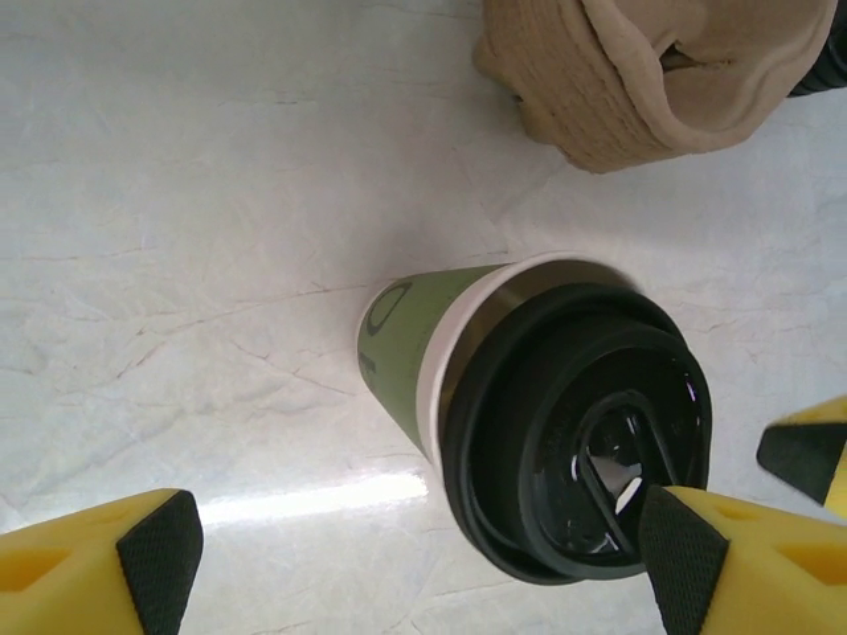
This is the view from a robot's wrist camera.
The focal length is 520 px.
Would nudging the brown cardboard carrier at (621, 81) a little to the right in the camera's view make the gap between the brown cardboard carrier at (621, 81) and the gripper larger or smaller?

larger

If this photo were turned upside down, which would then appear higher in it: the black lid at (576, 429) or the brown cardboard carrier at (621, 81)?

the black lid

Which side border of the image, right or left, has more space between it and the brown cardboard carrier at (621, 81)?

left

